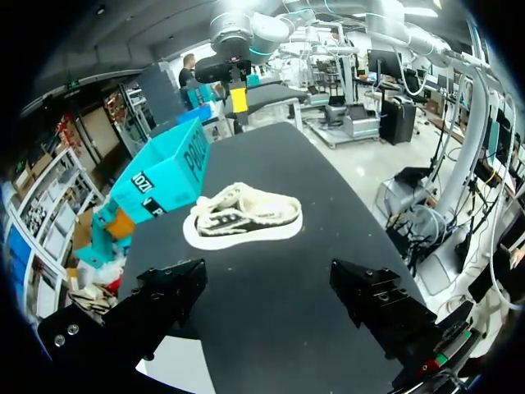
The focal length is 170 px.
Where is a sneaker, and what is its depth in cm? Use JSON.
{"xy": [243, 213], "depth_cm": 29.0}
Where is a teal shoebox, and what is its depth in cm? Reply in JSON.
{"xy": [161, 180], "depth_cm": 40.7}
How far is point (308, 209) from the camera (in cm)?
37.6
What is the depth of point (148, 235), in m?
0.432
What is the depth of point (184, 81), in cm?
152.3
